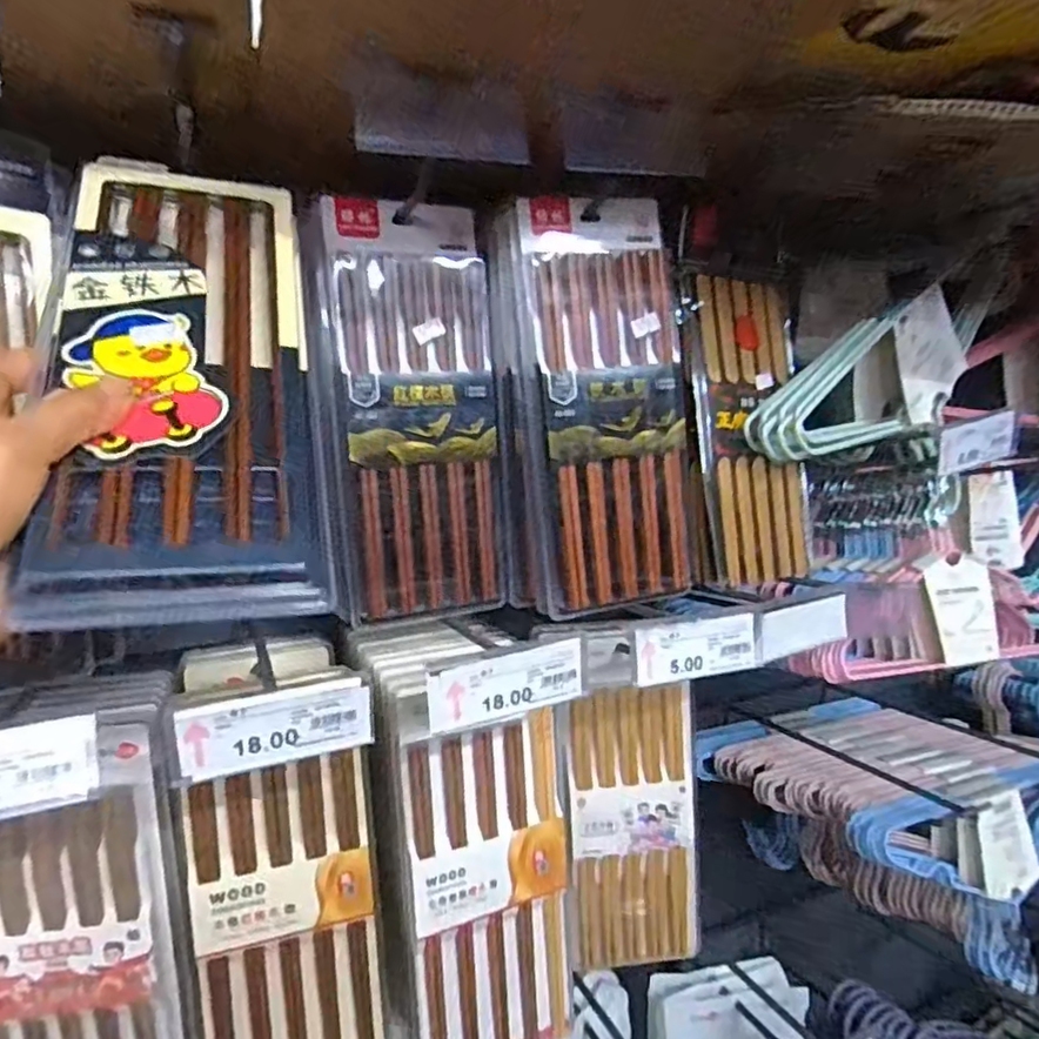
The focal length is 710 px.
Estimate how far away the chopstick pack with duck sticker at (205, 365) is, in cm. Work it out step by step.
Opposite edges: (153, 162), (153, 626)
Actual size ≈ 21.8 cm
Apparent size = 626 − 162 = 464 px
Depth = focal length × actual size / apparent size = 710 × 21.8 / 464 = 33.4 cm
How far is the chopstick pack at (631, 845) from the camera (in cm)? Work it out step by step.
Opposite edges: (627, 687), (636, 966)
Actual size ≈ 23.1 cm
Apparent size = √((636 − 627)² + (966 − 687)²) = 279 px
Depth = focal length × actual size / apparent size = 710 × 23.1 / 279 = 58.8 cm
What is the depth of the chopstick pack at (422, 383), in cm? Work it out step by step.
Opposite edges: (390, 201), (420, 615)
Actual size ≈ 29.7 cm
Apparent size = √((420 − 390)² + (615 − 201)²) = 415 px
Depth = focal length × actual size / apparent size = 710 × 29.7 / 415 = 50.8 cm
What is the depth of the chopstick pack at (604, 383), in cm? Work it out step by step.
Opposite edges: (582, 200), (620, 606)
Actual size ≈ 29.9 cm
Apparent size = √((620 − 582)² + (606 − 200)²) = 408 px
Depth = focal length × actual size / apparent size = 710 × 29.9 / 408 = 52.0 cm
